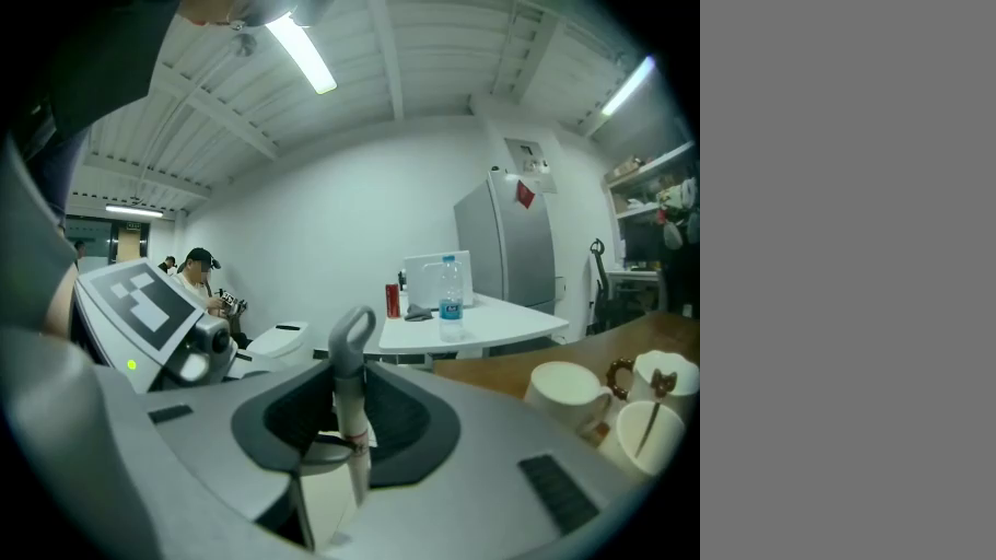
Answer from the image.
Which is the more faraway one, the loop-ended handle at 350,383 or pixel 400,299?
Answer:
Pixel 400,299 is deeper.
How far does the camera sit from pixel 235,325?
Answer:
Depth: 7.2 feet.
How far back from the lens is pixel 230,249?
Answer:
Roughly 7.6 feet from the viewpoint.
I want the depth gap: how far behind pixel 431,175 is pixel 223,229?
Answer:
Estimated 3.3 feet.
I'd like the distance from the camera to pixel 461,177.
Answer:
The camera is 4.2 feet from pixel 461,177.
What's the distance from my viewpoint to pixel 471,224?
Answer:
Approximately 3.4 feet.
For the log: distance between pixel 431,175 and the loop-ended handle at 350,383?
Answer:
It comes to 6.1 feet.
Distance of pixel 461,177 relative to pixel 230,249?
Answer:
It comes to 10.6 feet.
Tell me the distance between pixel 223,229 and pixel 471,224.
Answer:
Estimated: 11.1 feet.
